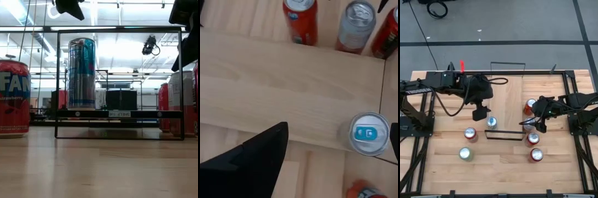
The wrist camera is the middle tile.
1. Sideways distance, fingertips to the blue can at (369, 133)?
A: left by 4.1 centimeters
B: right by 4.1 centimeters
B
2. Sideways distance, fingertips to the shelf board at (274, 82)?
A: right by 11.3 centimeters
B: left by 11.3 centimeters
B
3. What's the approach-axis offset to the blue can at (369, 133) from the fingertips?
A: 5.2 centimeters
B: 8.6 centimeters
C: 23.9 centimeters
D: 14.4 centimeters
B
4. What's the approach distance from the fingertips to the shelf board at (274, 82)?
A: 52.8 centimeters
B: 76.2 centimeters
C: 25.4 centimeters
D: 36.6 centimeters
C
